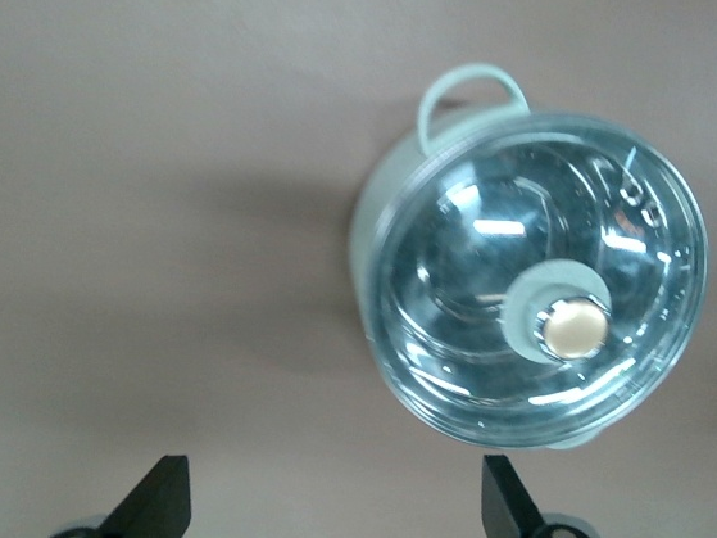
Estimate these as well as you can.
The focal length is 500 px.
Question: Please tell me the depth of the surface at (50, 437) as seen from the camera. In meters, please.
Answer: Approximately 0.504 m.

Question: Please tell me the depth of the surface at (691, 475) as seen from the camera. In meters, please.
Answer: Approximately 0.581 m.

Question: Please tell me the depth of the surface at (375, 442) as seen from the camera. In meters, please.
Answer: Approximately 0.534 m.

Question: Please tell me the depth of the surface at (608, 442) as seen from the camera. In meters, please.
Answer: Approximately 0.557 m.

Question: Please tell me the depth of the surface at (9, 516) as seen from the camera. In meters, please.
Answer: Approximately 0.531 m.

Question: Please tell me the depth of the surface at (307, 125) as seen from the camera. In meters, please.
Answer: Approximately 0.427 m.

